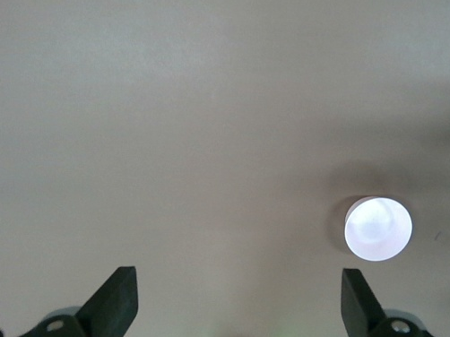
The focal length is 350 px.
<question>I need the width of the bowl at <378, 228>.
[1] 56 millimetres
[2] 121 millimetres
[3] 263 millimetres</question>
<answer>2</answer>
